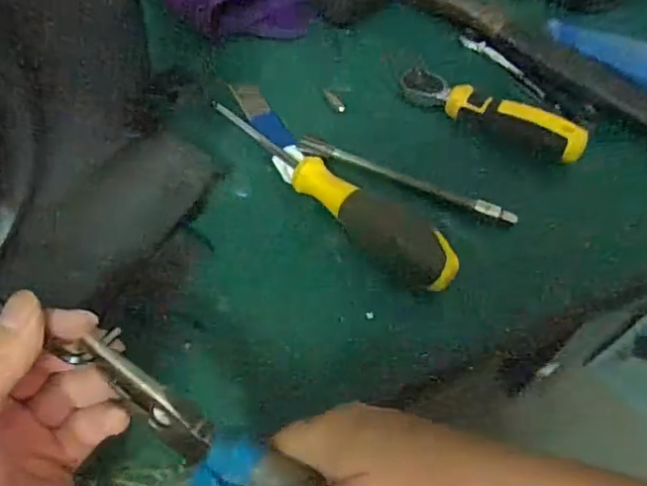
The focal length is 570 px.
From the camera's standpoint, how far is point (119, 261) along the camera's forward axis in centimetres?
30.5

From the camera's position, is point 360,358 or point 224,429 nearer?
point 224,429

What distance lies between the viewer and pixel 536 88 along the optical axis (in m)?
0.408

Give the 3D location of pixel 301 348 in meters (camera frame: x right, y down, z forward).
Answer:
(-0.013, 0.058, 0.312)

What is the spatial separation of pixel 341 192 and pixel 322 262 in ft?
0.138

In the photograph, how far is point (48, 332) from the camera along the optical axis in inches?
8.16

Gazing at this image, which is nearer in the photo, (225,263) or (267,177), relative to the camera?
(225,263)

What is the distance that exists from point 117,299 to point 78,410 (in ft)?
0.242

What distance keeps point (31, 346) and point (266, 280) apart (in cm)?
14.9

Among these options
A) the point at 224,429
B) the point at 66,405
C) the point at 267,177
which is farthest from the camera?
the point at 267,177

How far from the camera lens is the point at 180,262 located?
1.057 feet

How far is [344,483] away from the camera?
0.566ft

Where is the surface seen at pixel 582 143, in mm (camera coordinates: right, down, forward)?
(154, -60, 357)

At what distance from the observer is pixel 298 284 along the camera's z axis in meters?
0.328

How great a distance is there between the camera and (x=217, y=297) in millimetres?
319

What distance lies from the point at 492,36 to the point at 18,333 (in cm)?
35.2

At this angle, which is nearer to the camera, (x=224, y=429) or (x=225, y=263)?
(x=224, y=429)

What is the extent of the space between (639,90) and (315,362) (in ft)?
0.887

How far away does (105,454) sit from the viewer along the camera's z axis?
0.277 meters

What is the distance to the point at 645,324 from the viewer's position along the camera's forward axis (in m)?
1.202

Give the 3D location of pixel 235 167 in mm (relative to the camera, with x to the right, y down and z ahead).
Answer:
(-58, -49, 366)

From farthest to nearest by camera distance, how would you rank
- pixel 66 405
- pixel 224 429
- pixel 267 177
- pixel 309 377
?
pixel 267 177 > pixel 309 377 > pixel 66 405 > pixel 224 429

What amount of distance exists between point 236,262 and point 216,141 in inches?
3.54
